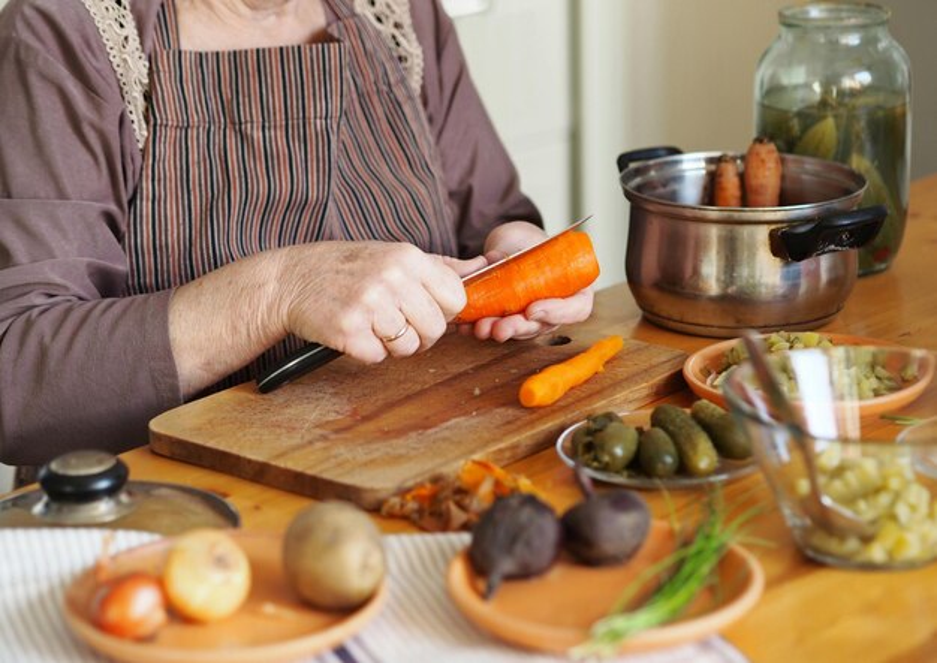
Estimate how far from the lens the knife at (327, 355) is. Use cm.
164.3 cm
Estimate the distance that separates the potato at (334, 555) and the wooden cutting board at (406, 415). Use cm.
34.7 cm
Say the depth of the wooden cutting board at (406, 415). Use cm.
157.7 cm
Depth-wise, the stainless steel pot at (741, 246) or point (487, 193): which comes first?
The stainless steel pot at (741, 246)
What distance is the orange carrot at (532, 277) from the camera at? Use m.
1.727 m
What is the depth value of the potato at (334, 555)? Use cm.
123.8 cm
